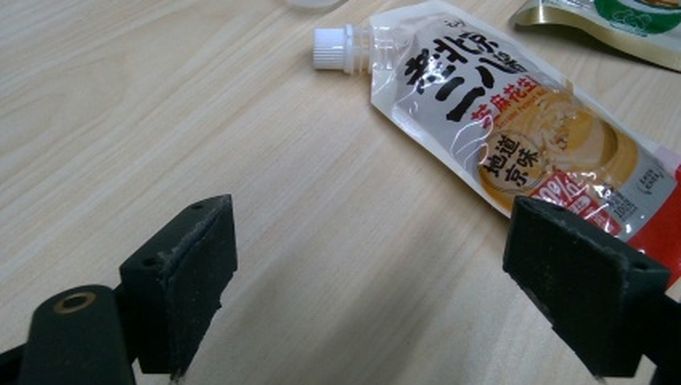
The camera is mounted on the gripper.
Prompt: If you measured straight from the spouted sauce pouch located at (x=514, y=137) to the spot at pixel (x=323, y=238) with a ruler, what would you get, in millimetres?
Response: About 84 millimetres

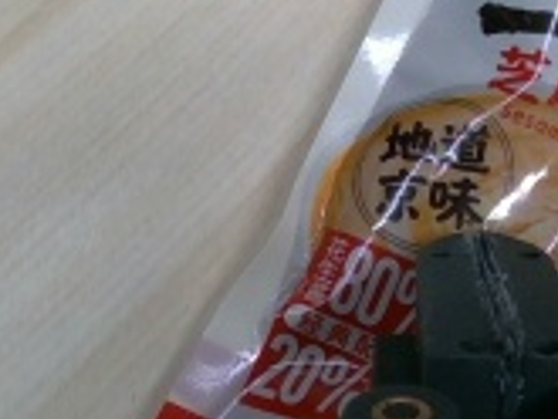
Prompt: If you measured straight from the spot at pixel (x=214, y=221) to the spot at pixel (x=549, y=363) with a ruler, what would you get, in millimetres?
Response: About 68 millimetres

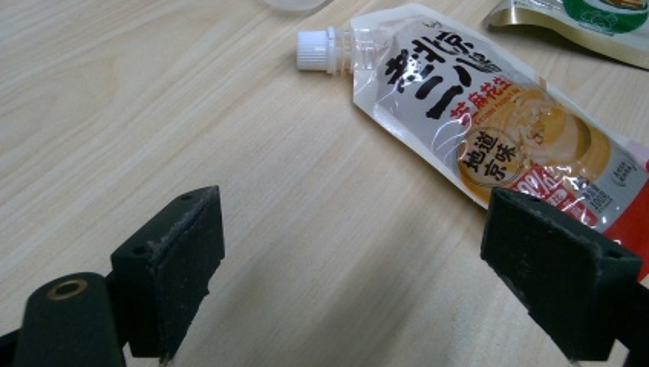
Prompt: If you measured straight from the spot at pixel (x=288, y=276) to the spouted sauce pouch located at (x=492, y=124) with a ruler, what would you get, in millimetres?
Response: About 101 millimetres

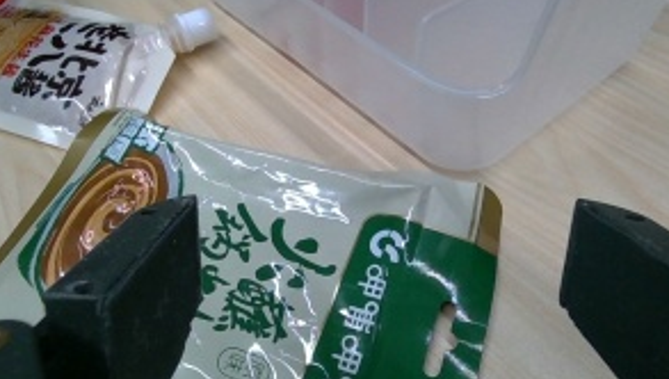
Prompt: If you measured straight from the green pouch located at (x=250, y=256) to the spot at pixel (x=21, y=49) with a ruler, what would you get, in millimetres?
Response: About 175 millimetres

